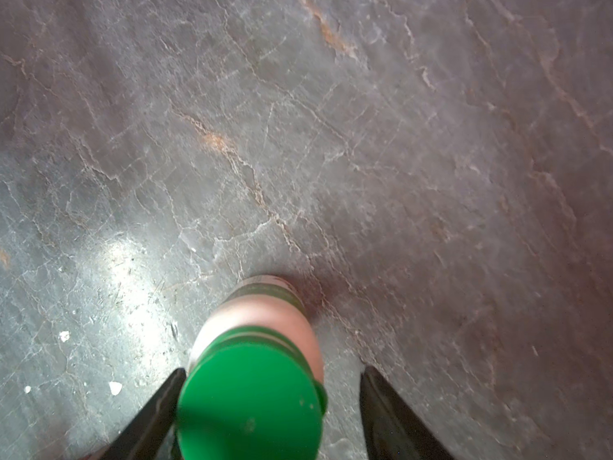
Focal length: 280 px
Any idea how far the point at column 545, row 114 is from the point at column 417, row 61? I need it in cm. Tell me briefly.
~8.5 cm
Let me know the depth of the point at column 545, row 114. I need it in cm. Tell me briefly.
Maybe 19.5 cm.
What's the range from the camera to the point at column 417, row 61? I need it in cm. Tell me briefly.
Roughly 19.0 cm.
